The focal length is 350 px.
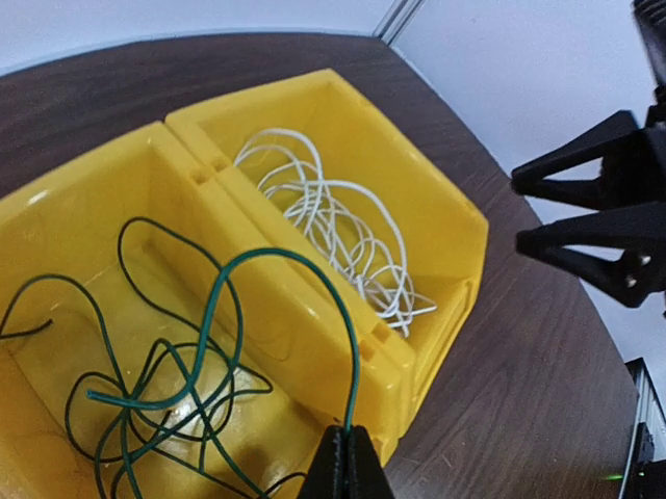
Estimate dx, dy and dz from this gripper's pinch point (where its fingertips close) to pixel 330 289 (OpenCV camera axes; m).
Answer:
(-0.005, -0.044, 0.018)

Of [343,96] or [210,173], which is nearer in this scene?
[210,173]

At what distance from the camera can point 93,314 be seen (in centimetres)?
14.2

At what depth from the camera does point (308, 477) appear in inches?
2.60

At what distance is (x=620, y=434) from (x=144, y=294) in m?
0.534

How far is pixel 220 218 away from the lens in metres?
0.117

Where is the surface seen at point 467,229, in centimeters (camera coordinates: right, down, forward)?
(7.4, -1.8, 19.8)

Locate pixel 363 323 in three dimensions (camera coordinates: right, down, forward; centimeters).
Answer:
(0.8, 2.3, 12.3)

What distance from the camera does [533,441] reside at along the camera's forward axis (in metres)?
0.242

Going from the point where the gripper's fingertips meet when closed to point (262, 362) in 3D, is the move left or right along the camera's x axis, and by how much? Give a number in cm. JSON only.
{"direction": "left", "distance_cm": 4.0}

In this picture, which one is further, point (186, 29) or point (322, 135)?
point (186, 29)

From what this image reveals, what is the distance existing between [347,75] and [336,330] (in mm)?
335

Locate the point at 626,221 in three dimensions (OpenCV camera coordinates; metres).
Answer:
(0.118, -0.016, 0.111)

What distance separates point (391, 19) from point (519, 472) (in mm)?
621

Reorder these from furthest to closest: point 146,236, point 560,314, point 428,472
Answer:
point 560,314
point 428,472
point 146,236

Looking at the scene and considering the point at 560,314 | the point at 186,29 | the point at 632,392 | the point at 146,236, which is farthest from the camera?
the point at 632,392

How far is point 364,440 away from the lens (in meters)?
0.082

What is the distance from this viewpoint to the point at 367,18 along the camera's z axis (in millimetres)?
460

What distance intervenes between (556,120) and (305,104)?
1.311ft

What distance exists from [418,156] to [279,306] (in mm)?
125

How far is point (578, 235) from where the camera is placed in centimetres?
12.8

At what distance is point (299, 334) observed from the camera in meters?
0.129

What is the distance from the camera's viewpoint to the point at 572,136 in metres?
0.394

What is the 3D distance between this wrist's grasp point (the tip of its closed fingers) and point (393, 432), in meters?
0.053

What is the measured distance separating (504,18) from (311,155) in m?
0.410

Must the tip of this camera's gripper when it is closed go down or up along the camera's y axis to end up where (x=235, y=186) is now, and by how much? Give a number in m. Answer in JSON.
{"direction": "up", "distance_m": 0.080}

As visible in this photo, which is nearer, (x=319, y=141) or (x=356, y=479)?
(x=356, y=479)
